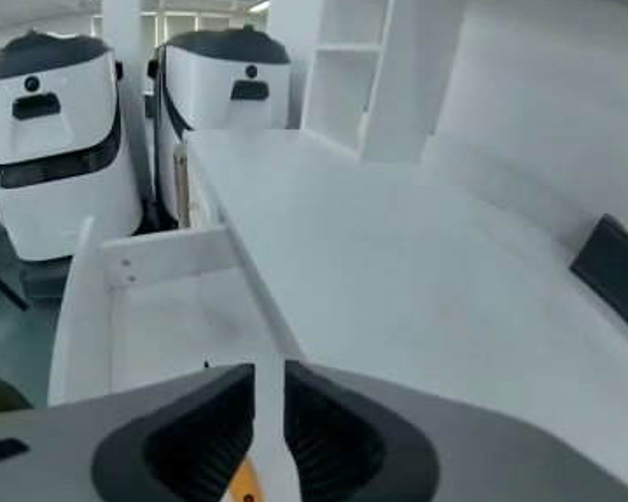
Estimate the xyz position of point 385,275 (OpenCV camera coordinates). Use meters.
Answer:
(0.077, 0.026, 0.283)

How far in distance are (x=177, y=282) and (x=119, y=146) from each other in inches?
32.20

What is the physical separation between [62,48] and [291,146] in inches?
32.46

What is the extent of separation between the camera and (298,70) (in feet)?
3.647

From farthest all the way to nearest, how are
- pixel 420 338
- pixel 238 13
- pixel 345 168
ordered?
pixel 238 13 → pixel 345 168 → pixel 420 338

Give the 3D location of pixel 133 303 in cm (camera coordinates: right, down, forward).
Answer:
(-25.8, 8.0, 32.5)

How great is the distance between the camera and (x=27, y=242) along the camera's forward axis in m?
0.659

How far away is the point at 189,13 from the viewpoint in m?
3.804

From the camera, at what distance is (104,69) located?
24.15 inches

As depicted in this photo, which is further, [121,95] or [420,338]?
[121,95]

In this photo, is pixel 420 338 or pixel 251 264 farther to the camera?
pixel 251 264

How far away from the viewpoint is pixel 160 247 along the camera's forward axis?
0.335 meters

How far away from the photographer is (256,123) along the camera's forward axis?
1017mm

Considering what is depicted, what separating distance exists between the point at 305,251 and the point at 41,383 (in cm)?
112.1

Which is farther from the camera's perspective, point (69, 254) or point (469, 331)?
point (69, 254)

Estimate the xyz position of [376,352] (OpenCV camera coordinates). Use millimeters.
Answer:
(51, 80, 204)

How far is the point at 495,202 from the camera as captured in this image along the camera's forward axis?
1.836 feet

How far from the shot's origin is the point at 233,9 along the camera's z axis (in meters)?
4.155

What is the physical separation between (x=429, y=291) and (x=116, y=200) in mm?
1087

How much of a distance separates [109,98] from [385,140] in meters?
0.943

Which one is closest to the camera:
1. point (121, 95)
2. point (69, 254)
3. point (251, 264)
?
point (251, 264)

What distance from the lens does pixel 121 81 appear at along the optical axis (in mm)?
991

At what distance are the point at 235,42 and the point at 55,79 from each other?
2.106 feet
